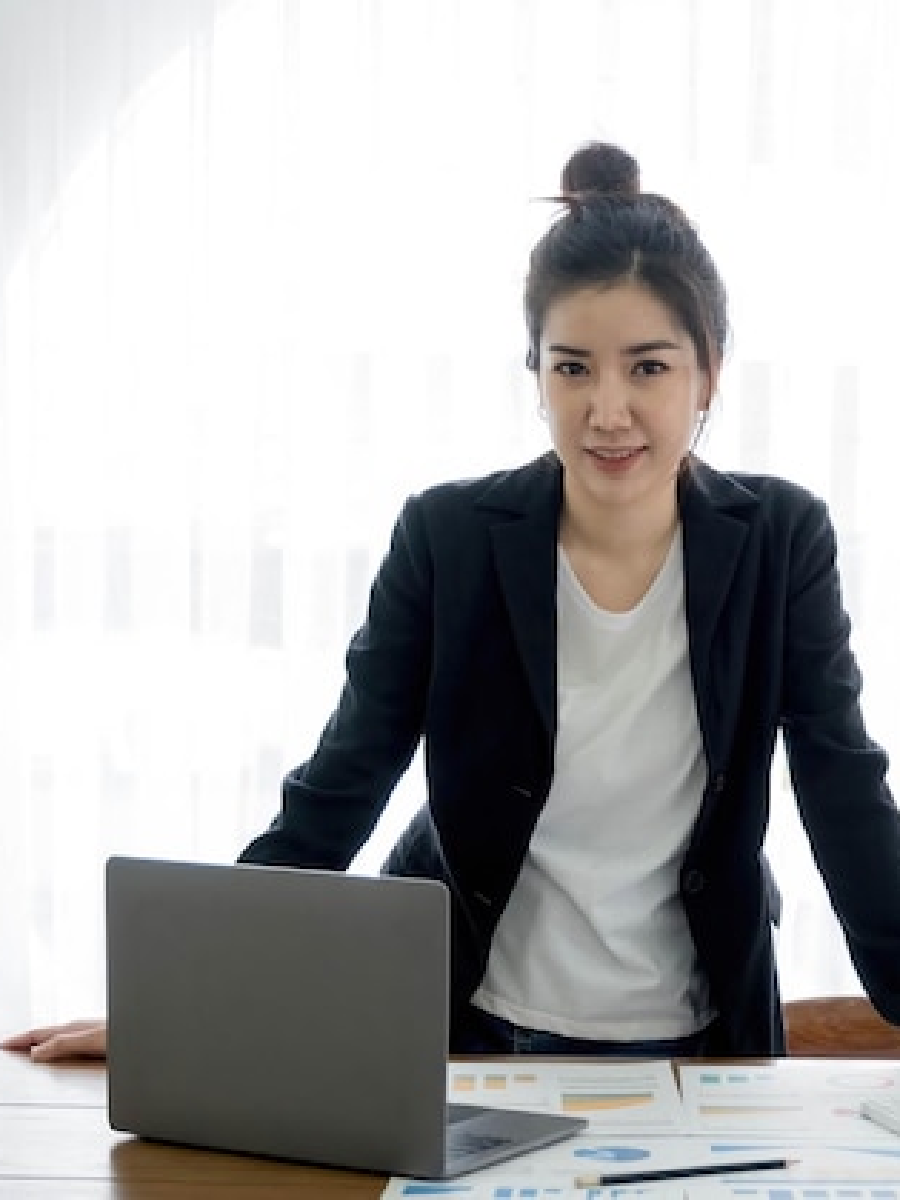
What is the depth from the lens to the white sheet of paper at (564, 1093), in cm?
165.3
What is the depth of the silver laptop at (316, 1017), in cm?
145.3
